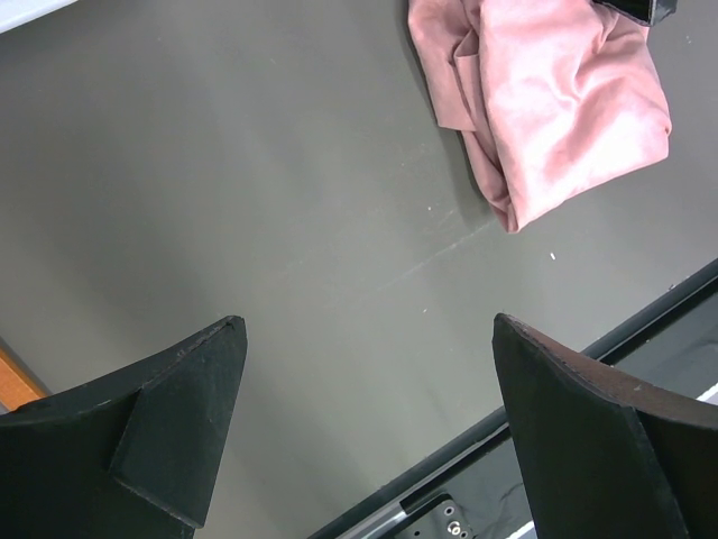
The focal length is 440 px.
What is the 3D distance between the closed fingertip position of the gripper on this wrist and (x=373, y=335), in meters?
0.25

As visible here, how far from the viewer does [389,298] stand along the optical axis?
0.39 metres

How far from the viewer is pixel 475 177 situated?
388mm

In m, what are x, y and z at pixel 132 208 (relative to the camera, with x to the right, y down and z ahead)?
(-0.169, -0.045, 0.318)

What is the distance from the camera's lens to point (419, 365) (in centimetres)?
41.8

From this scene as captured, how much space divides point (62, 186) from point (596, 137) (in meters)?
0.40

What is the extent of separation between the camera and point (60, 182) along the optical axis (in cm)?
30.1

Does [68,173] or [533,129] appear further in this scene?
[533,129]

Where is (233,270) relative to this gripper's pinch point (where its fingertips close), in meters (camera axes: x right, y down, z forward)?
(-0.105, -0.019, 0.199)

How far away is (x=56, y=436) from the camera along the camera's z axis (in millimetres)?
61

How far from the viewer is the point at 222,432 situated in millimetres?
127

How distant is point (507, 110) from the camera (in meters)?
0.33

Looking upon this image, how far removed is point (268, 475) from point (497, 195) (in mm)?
322

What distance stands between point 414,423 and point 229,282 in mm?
227

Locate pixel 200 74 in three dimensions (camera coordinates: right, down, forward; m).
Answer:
(-0.118, -0.140, 0.311)

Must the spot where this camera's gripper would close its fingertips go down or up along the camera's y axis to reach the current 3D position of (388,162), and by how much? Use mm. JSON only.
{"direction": "up", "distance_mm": 109}

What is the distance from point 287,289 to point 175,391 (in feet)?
0.88

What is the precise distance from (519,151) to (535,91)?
0.04 m

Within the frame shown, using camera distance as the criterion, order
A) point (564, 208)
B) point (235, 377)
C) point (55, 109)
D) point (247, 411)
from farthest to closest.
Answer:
1. point (564, 208)
2. point (247, 411)
3. point (55, 109)
4. point (235, 377)

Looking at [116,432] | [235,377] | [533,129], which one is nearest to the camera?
[116,432]

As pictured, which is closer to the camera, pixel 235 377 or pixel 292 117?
pixel 235 377

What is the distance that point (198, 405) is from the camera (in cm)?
10.8

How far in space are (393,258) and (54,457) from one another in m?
0.34

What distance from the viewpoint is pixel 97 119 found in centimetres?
29.9

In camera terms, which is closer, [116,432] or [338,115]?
[116,432]

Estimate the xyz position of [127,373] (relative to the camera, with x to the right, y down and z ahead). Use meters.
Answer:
(-0.052, 0.022, 0.095)

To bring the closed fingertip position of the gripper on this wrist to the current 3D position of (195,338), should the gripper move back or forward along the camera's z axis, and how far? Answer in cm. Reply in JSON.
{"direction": "back", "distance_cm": 3.1}
